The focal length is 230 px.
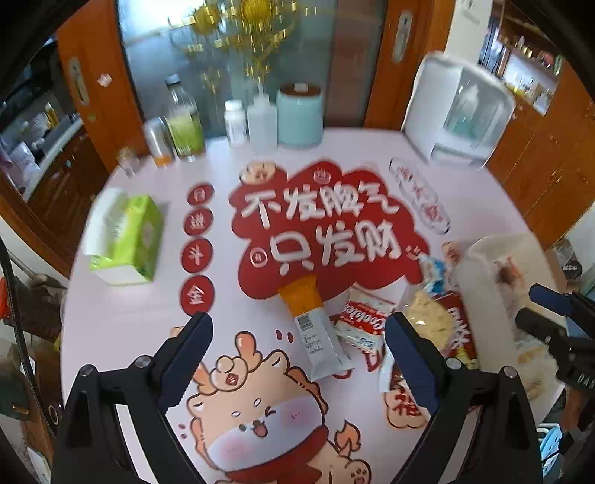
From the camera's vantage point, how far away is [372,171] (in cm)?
45.2

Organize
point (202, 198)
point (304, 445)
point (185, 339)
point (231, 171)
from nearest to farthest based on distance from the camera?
point (185, 339) → point (304, 445) → point (202, 198) → point (231, 171)

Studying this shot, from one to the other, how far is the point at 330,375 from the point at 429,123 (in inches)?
21.98

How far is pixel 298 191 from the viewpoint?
40.8cm

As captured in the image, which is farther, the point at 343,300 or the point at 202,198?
the point at 202,198

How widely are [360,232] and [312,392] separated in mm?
252

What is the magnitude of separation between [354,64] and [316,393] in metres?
0.679

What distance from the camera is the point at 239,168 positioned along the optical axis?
17.34 inches

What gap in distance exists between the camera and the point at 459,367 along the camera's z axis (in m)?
0.063

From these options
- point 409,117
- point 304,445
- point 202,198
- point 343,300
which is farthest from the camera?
point 409,117

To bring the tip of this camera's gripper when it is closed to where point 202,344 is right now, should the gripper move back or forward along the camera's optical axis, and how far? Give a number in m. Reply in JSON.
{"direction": "back", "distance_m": 0.032}

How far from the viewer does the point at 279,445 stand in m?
0.202

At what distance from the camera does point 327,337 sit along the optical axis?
254mm

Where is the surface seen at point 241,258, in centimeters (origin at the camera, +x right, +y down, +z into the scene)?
(-8.0, 0.9, 33.2)

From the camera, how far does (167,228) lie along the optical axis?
1.173 feet

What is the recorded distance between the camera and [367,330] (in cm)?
26.8

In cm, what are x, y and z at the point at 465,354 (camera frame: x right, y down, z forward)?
(25.4, 15.3, 24.8)

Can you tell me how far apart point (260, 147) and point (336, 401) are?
489 millimetres

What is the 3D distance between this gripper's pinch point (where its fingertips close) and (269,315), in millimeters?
170

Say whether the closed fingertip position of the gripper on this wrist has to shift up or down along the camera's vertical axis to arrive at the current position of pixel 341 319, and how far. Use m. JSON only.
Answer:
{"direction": "down", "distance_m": 0.050}

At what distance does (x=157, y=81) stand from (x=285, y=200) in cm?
43.4

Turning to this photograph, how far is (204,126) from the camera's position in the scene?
1.558ft

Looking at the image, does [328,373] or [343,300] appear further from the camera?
[343,300]

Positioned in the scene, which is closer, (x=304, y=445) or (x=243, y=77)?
(x=304, y=445)

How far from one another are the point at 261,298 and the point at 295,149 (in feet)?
1.140

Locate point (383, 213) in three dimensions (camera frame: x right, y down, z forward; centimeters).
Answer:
(16.0, -7.0, 39.1)

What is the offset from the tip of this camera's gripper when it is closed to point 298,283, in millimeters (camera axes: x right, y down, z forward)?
(4, 5, 159)
